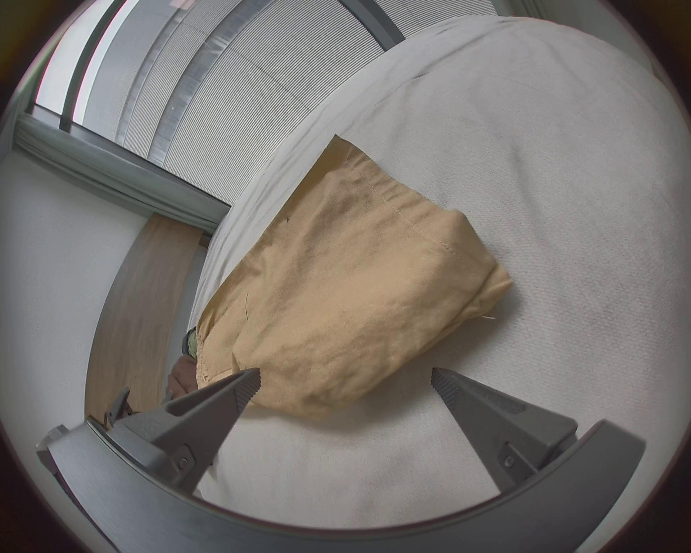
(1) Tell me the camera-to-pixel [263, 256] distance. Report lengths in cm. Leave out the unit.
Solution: 27.7
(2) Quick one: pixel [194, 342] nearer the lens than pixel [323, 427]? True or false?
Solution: false
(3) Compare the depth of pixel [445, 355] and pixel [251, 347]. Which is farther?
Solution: pixel [251, 347]
